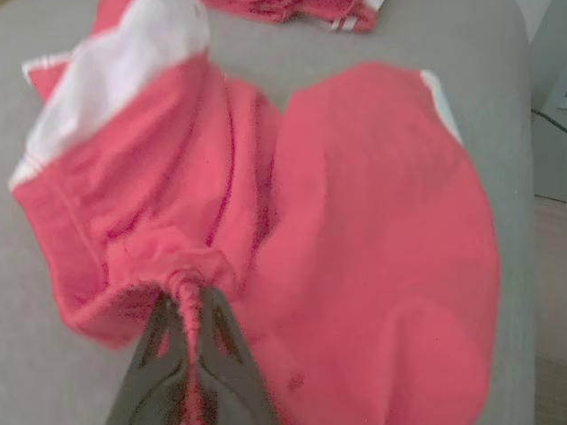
For this image, is the camera closer to the garment @ x=377, y=233 or not, when compared with the spot at x=169, y=229? Answer yes or no. -> No.
what is distance between the spot at x=183, y=224 and the garment @ x=377, y=233 -> 7.3 centimeters.
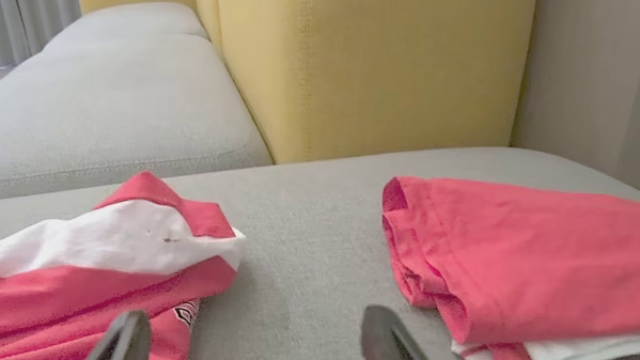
For this image, is the camera closer to the spot at x=572, y=255 or not, when compared with the yellow backrest @ x=373, y=0? Answer yes or no. -> Yes.
what is distance between the spot at x=572, y=255 and the yellow backrest @ x=373, y=0 -> 42.4 centimeters.
